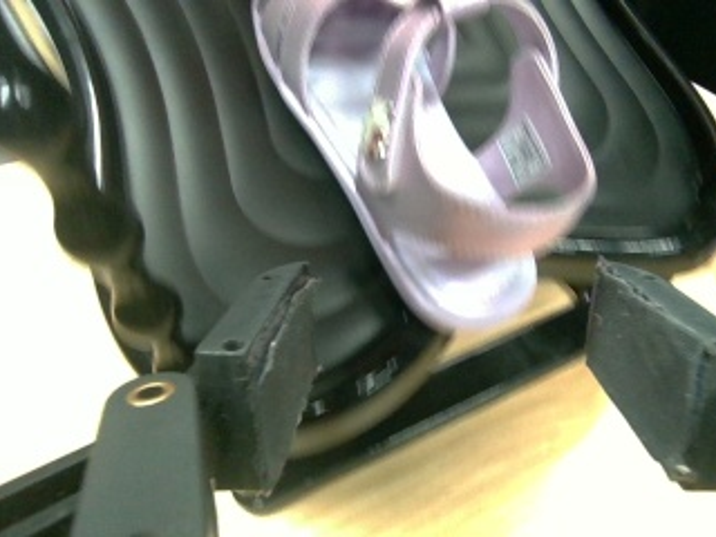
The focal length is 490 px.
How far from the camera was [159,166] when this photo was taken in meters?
0.18

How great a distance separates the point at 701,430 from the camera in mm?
67

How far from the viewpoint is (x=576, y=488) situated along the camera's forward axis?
0.753ft

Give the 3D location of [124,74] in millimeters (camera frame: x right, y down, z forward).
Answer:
(-88, -74, 191)

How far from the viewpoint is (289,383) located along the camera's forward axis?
0.09 meters

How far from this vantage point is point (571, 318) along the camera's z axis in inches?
11.10

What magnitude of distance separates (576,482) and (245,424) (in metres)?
0.22

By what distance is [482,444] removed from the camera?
248 mm

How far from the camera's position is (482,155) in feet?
0.59

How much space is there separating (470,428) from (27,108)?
0.767 feet

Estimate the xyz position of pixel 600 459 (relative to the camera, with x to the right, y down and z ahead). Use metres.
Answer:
(0.124, 0.098, 0.237)

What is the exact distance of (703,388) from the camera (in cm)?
6.5

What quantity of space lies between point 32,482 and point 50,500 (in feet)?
0.05

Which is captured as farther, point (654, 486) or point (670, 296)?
point (654, 486)

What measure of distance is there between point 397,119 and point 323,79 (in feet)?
0.21

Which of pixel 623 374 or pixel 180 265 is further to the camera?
pixel 180 265

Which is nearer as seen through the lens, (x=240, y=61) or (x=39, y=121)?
(x=39, y=121)
